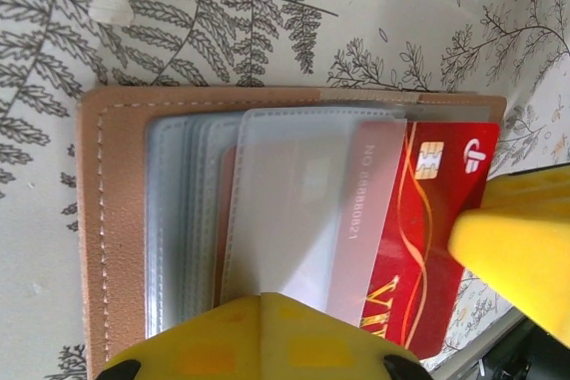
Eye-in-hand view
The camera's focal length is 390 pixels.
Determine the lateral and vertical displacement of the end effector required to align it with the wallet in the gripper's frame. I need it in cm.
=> In the wrist camera view, aligning the jaws with the wallet takes a move of 2.5cm to the left and 4.8cm up.
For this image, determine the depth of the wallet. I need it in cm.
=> The estimated depth of the wallet from the camera is 7.1cm.
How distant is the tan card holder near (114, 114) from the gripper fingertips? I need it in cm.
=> The tan card holder sits 5.7cm from the gripper's fingertips.
